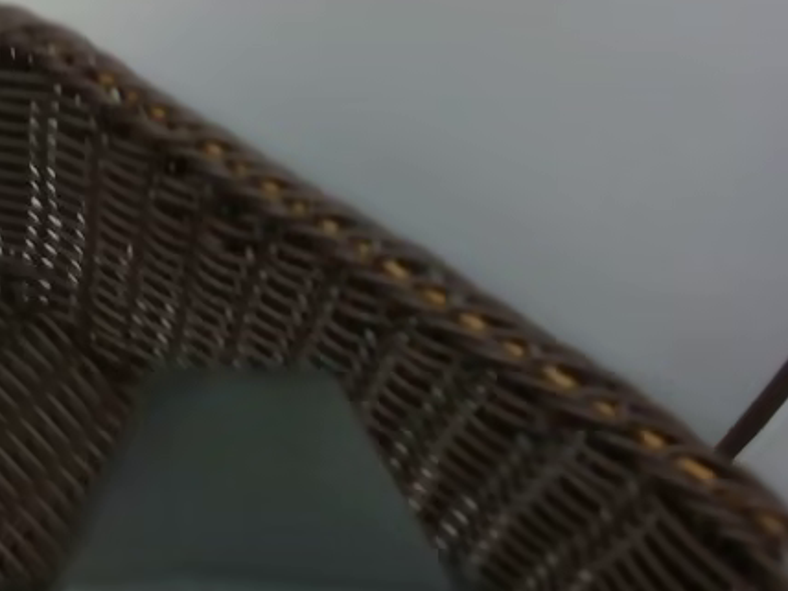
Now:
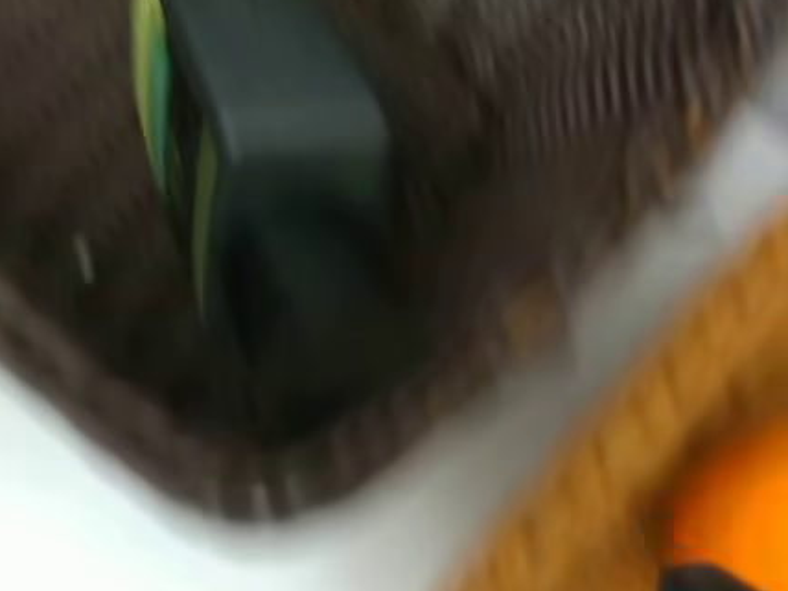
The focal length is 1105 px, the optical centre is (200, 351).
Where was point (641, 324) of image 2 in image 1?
out of view
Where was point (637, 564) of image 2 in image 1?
out of view
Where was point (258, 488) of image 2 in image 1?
out of view
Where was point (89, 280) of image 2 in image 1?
out of view
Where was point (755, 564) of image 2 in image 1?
out of view
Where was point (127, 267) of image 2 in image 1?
out of view
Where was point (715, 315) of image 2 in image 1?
out of view
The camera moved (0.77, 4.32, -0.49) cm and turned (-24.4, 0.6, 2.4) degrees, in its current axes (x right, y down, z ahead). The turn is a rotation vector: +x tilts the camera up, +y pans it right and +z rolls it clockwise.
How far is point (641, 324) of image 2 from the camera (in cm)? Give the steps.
Match in image 1: out of view, so can't triangulate
Depth by eye ≈ 33.6 cm
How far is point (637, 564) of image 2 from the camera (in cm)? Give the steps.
Match in image 1: out of view, so can't triangulate
Depth by eye ≈ 29.5 cm
